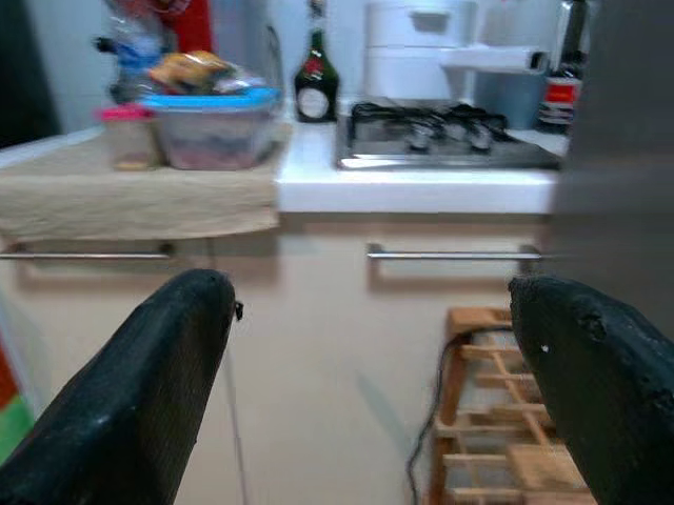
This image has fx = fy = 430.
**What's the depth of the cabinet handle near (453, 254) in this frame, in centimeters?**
48.8

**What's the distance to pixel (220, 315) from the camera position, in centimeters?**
9.3

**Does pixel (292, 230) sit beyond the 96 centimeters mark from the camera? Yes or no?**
no

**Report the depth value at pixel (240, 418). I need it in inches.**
24.4

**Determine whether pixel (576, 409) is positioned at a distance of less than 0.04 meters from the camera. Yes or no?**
no

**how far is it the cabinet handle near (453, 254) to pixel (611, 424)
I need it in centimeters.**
43.0

